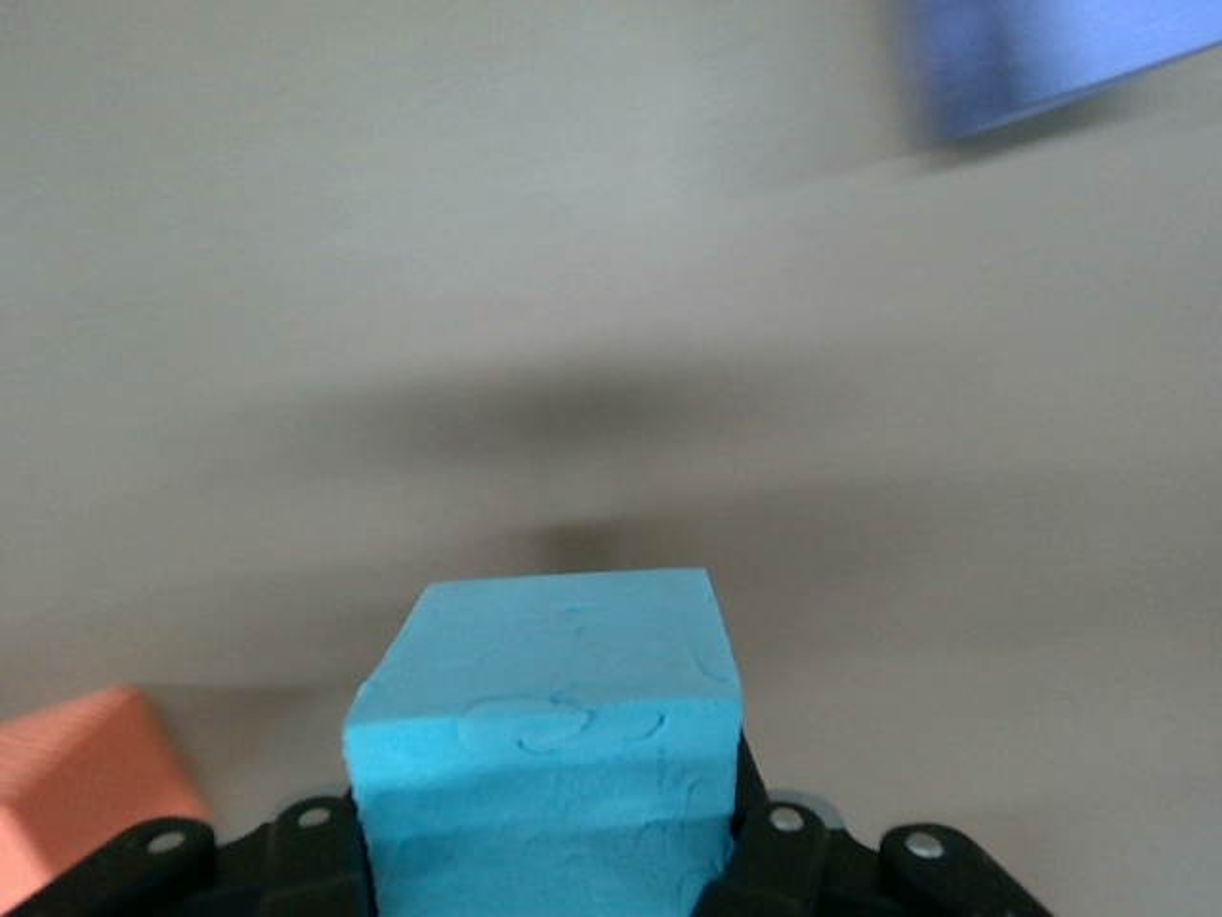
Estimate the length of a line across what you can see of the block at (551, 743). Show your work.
Real span ≈ 5.9 cm
Endpoints: (344, 743), (736, 743)
Span in pixels = 736 - 344 = 392 px
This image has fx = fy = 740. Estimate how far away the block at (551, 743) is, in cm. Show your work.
Depth = focal length × real span / span in pixels = 740 × 5.9 / 392 = 11.1 cm
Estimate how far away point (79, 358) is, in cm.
22.5
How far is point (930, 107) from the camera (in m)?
0.220
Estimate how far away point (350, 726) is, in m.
0.110
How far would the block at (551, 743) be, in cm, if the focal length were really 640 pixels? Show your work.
Depth = focal length × real span / span in pixels = 640 × 5.9 / 392 = 9.6 cm
